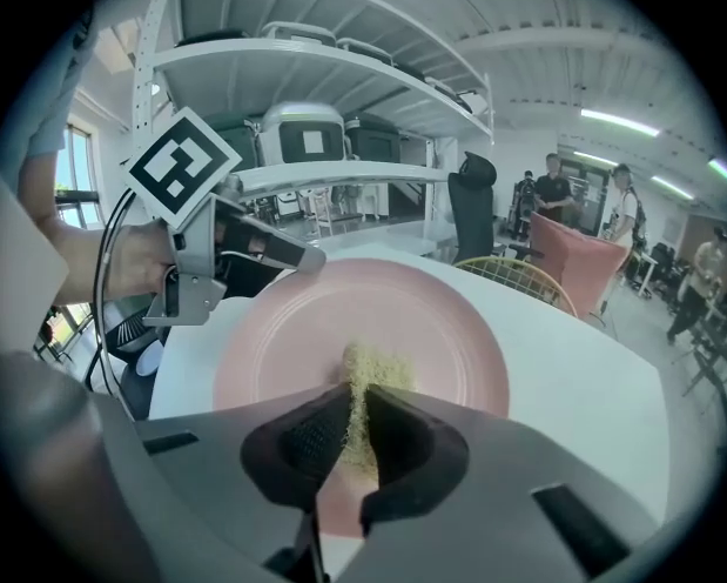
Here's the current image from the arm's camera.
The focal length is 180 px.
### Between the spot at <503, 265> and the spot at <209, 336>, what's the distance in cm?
That's roughly 80.1 centimetres.

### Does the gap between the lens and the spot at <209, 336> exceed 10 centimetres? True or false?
True

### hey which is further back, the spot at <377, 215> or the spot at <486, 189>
The spot at <377, 215> is the more distant one.

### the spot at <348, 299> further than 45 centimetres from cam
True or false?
False

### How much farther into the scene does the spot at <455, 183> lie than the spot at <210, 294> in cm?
Approximately 62.8 centimetres.

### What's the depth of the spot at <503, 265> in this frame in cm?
About 51.1 centimetres.

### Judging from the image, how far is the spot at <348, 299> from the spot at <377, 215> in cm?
Roughly 362.2 centimetres in a straight line.

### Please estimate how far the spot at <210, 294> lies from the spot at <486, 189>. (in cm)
Around 133.0 centimetres.

